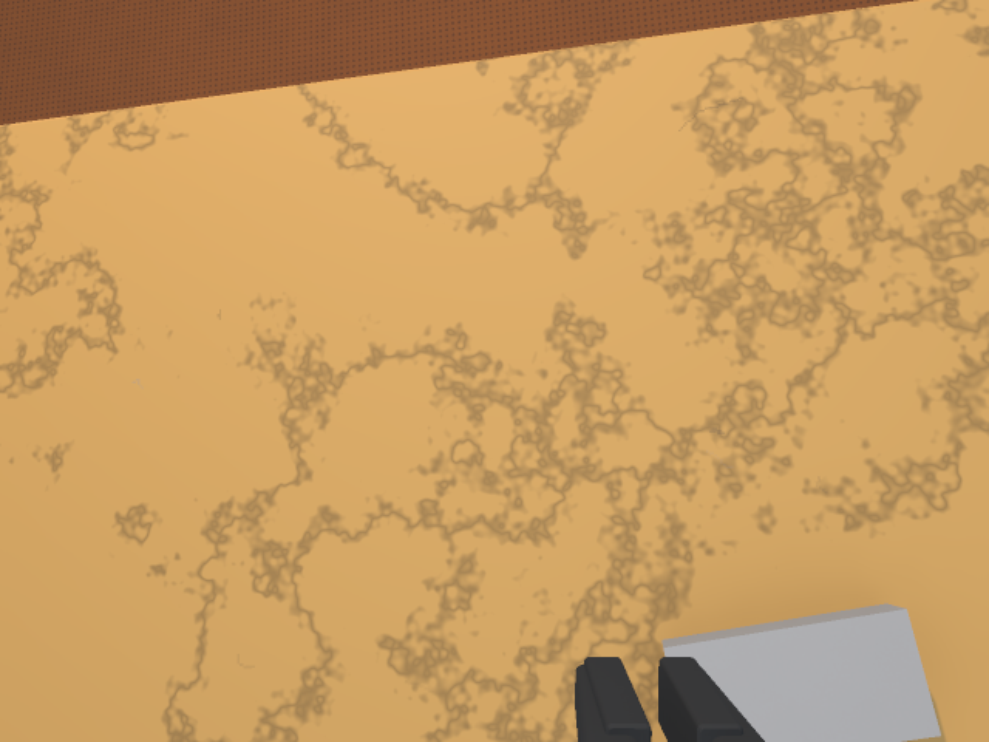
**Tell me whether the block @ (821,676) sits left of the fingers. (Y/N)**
N

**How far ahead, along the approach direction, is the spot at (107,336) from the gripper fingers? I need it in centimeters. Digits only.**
10.9

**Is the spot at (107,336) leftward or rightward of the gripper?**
left

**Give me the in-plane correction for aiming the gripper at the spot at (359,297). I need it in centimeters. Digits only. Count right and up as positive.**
(-6.4, 7.7)

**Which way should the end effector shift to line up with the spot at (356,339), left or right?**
left

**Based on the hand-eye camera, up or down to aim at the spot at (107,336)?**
up

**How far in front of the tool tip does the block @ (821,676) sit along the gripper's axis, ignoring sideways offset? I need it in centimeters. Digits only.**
4.1

